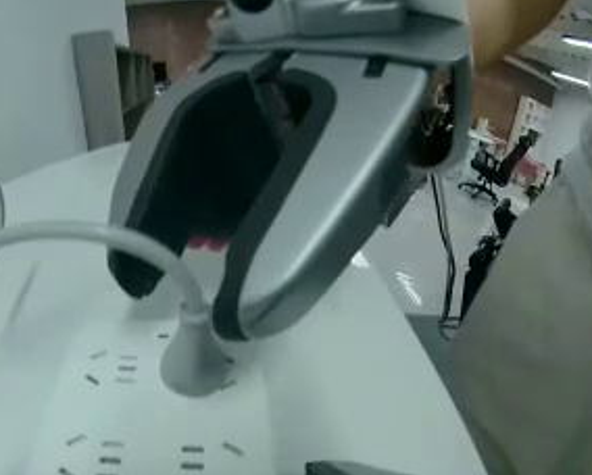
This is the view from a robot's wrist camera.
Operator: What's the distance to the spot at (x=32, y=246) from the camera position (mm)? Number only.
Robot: 213
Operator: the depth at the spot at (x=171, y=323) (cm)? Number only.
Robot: 13.7
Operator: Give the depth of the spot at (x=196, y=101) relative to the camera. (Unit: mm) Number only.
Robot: 133
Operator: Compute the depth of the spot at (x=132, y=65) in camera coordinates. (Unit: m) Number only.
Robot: 1.120
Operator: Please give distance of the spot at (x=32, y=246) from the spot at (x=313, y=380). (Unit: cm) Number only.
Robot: 25.5
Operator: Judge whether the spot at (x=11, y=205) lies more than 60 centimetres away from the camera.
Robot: no
